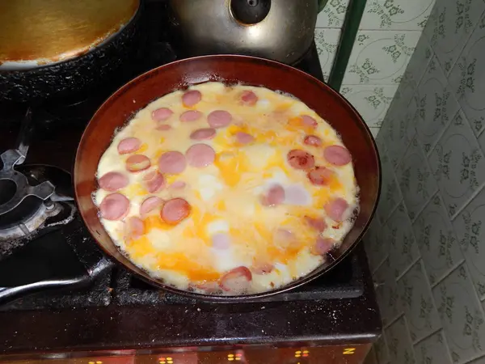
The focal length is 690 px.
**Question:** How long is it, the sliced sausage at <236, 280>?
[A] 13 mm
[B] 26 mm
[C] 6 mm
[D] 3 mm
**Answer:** [B]

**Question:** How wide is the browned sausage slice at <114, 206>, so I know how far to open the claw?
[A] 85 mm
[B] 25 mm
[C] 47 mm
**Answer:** [B]

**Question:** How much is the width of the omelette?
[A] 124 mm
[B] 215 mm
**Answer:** [B]

